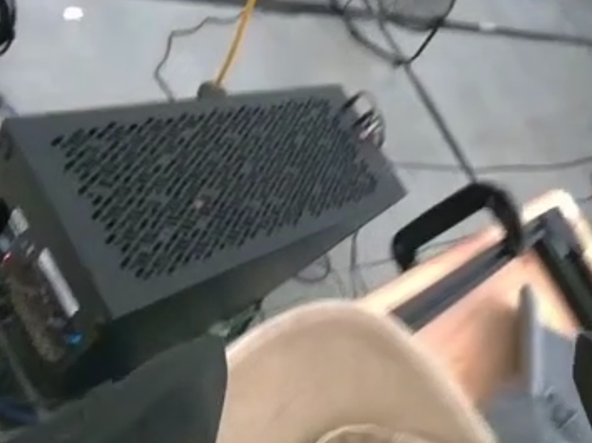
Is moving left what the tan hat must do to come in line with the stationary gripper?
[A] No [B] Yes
A
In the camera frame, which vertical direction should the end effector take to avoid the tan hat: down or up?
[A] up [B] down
A
